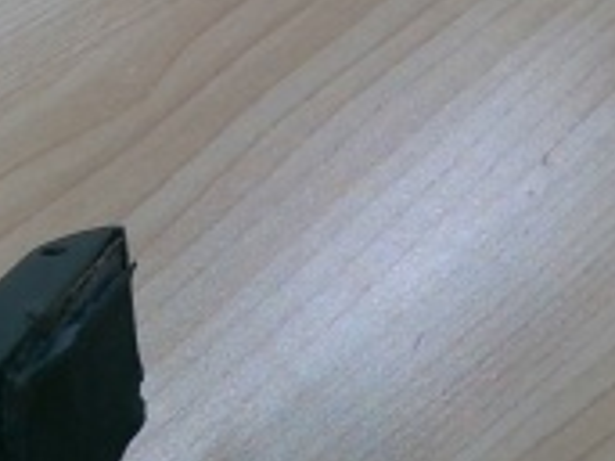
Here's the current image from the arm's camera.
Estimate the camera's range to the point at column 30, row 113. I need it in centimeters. Roughly 17.3cm from the viewpoint.
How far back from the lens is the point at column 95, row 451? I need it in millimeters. Roughly 92mm from the viewpoint.
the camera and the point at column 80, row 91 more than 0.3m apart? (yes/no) No
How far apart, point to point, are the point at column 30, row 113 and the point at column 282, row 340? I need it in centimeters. About 7.5cm.
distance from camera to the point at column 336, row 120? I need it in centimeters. Estimated at 17.1cm.
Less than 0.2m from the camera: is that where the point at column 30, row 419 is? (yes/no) Yes
